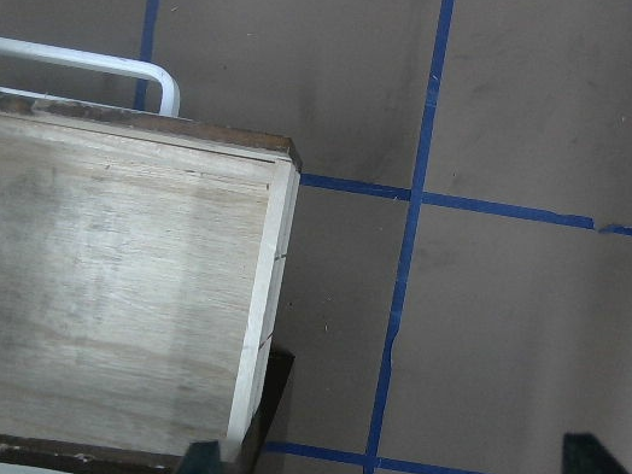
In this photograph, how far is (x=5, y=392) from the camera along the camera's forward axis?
372 mm

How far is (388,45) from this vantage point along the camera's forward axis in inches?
18.23

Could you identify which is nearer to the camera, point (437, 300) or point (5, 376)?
point (5, 376)

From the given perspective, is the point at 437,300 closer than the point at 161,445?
No

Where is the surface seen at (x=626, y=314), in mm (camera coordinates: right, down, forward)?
(269, 67, 470)

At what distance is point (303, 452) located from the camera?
0.50m

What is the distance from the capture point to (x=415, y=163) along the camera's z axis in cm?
47.1

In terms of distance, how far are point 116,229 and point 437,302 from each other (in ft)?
0.87

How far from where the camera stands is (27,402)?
37.1 centimetres

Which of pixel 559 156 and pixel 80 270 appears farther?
pixel 559 156

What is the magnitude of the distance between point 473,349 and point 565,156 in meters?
0.18

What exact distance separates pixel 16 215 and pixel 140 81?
0.542 feet

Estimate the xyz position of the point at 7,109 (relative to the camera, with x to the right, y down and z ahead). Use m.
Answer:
(-0.170, -0.071, 0.319)

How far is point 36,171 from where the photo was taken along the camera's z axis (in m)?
0.37

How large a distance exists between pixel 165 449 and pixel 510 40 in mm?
406

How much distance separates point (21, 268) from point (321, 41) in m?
0.28

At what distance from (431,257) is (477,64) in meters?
0.17

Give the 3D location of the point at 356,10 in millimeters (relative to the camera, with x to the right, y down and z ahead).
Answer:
(33, -187, 462)

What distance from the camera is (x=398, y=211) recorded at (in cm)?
47.5

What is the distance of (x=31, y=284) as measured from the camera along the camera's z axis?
14.60 inches

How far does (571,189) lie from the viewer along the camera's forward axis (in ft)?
1.52
